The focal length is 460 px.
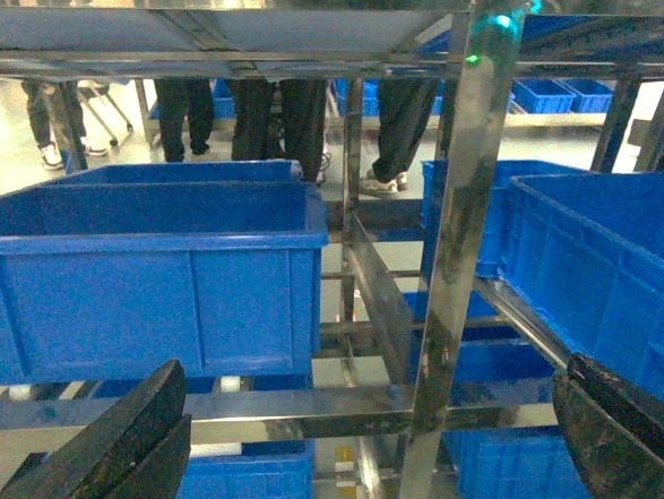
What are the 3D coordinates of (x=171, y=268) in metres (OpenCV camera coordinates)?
(-0.158, 0.019, 0.451)

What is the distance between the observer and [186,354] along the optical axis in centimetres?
48.9

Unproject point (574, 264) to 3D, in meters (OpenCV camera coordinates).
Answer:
(0.293, 0.018, 0.550)

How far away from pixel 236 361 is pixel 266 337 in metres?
0.044

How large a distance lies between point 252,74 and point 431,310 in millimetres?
591

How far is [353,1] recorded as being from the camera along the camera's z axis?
288mm

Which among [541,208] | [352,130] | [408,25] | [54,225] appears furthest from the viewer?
[352,130]

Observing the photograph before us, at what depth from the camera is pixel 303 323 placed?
49.7cm

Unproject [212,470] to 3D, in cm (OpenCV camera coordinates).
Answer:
(-18.0, 33.2, 67.7)

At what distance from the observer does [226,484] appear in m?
0.690

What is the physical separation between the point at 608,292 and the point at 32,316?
1.972 ft

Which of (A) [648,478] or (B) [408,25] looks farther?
(B) [408,25]

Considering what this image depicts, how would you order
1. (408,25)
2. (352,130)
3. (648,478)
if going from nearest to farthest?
(648,478) → (408,25) → (352,130)

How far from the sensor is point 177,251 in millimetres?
444

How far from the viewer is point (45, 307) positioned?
1.511ft

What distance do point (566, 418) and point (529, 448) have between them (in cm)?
72.9

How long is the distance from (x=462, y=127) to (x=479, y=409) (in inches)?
12.23

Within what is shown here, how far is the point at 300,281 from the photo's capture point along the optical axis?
47.7cm

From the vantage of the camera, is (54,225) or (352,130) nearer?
(54,225)

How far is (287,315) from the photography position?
487 mm

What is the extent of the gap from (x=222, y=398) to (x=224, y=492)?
0.285 m

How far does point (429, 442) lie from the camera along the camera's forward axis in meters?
0.481

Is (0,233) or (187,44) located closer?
(187,44)
